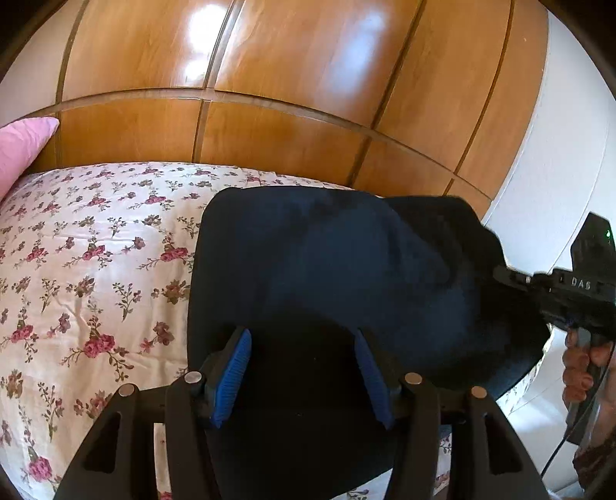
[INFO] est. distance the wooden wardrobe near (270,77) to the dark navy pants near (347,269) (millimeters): 453
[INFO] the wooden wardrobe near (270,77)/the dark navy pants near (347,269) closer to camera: dark navy pants
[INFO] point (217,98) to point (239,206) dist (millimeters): 374
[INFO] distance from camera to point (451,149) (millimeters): 592
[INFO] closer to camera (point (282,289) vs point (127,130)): point (282,289)
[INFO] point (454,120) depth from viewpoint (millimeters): 518
